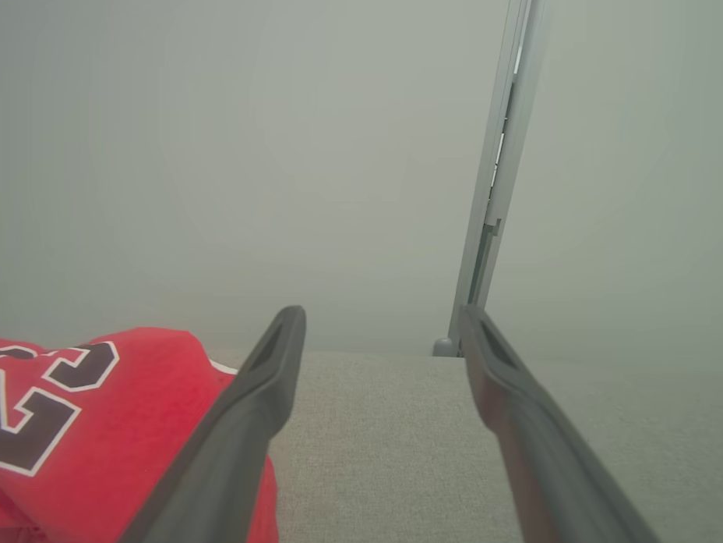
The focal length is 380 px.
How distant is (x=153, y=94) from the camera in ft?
2.147

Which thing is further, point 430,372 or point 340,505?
point 430,372

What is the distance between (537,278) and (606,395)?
1.271ft

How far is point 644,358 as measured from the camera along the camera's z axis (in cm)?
81.6

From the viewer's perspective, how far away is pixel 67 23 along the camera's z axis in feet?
2.035

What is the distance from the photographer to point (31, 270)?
75.1 cm

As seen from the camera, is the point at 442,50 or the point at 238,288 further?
the point at 238,288

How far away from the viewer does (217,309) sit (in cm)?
77.8

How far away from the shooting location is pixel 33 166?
2.260 feet

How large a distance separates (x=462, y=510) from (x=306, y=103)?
24.66 inches

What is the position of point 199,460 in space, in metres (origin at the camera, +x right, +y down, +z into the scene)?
(-0.027, 0.032, 0.063)

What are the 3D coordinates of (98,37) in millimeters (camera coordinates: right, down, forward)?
(-413, -369, 627)

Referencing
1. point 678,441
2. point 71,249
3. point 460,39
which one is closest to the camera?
point 678,441

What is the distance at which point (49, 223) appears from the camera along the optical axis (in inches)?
28.41

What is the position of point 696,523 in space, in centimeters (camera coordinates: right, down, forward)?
(24.9, 18.7, 24.8)

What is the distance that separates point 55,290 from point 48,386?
688 mm

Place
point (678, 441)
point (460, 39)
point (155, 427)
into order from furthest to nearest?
point (460, 39)
point (678, 441)
point (155, 427)

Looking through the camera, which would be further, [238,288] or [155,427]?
[238,288]

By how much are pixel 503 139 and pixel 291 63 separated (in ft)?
1.265

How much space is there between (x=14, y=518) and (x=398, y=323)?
0.657 meters

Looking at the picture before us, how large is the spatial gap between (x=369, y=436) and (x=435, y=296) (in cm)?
48.2

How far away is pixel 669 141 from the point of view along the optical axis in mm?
671

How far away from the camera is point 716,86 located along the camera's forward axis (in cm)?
63.7
